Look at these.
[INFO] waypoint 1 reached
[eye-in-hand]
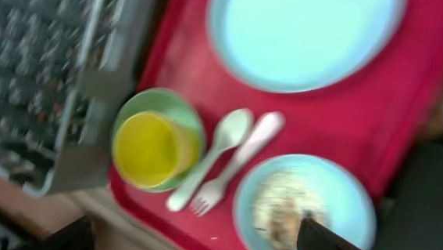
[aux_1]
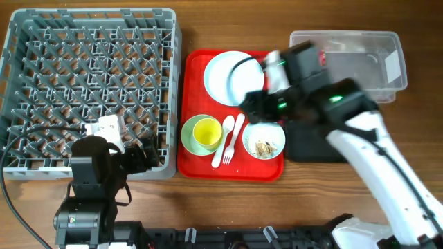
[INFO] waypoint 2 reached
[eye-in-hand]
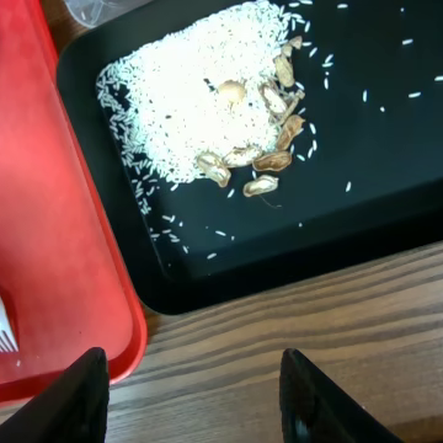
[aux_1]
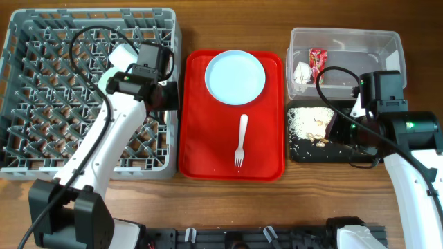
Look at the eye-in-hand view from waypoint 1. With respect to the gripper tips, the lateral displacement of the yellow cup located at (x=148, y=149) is 5.5 centimeters left.
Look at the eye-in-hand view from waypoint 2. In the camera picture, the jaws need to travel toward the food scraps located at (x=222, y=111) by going up.
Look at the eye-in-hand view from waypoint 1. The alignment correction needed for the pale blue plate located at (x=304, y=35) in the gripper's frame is 11.8 centimeters right and 5.7 centimeters up.
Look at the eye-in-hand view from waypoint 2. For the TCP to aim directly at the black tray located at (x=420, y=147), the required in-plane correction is 14.5 centimeters right and 0.8 centimeters up.
